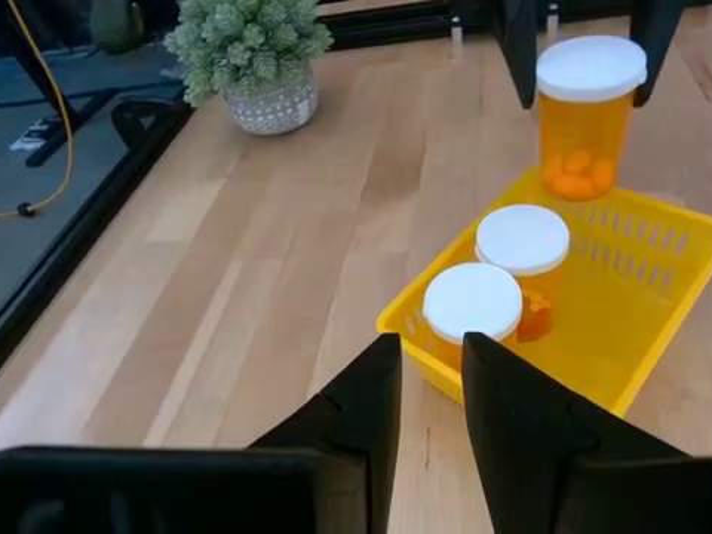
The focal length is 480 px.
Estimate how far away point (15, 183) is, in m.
2.27
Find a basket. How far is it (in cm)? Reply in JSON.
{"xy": [647, 245], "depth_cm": 26.5}
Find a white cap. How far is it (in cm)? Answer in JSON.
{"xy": [591, 67], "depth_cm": 19.9}
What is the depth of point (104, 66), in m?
3.02
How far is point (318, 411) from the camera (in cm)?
6.8
